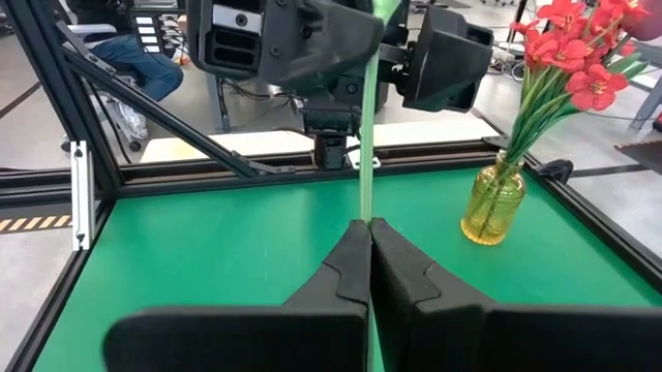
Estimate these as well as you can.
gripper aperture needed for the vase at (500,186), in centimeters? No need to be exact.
Best guess: 6cm.

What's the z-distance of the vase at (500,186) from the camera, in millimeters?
It's 439mm away.

